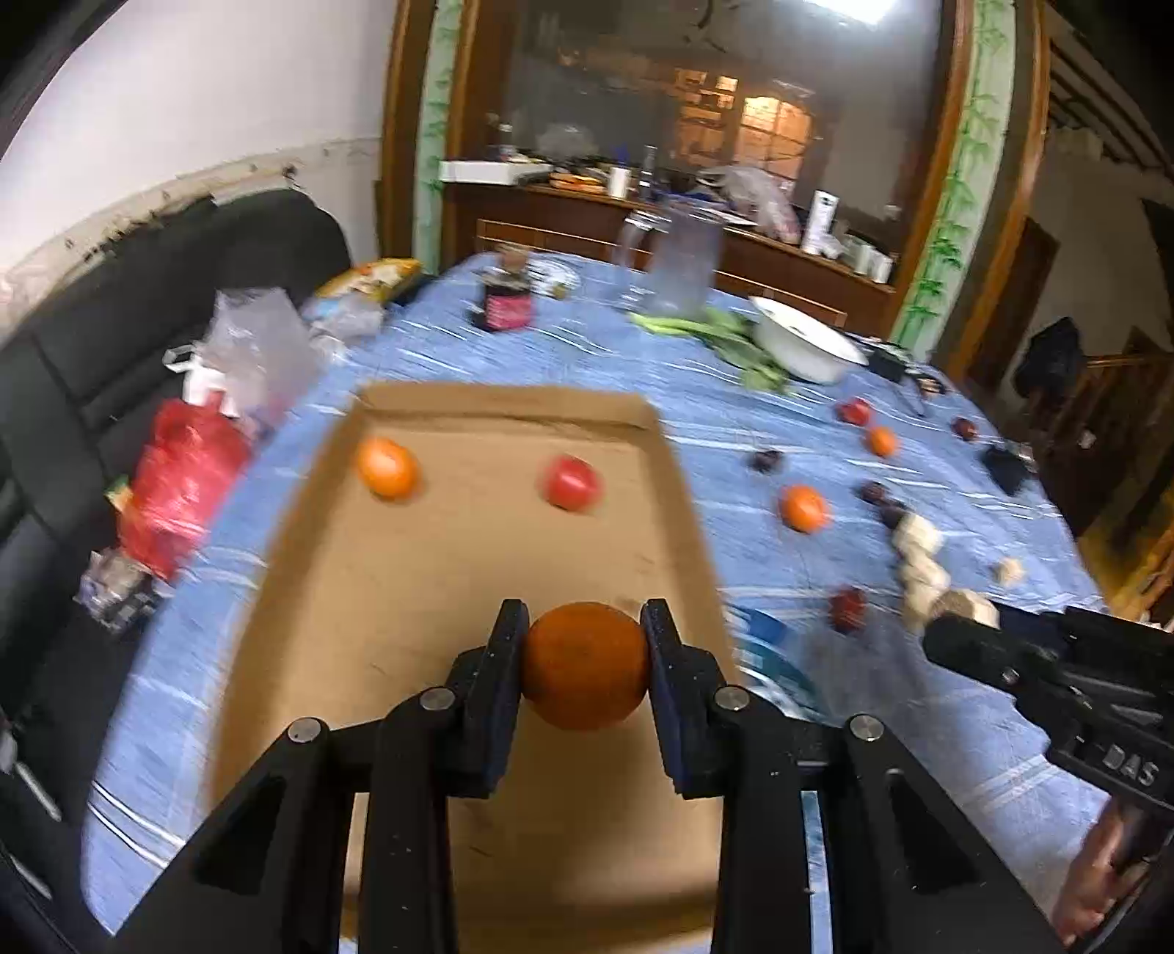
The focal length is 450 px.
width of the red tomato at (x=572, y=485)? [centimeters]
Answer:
Roughly 3 centimeters.
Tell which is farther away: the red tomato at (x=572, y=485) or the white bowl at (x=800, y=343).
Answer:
The white bowl.
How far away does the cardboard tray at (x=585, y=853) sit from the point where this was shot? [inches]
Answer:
Roughly 5 inches.
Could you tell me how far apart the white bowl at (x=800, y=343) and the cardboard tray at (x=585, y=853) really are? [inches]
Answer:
Roughly 19 inches.
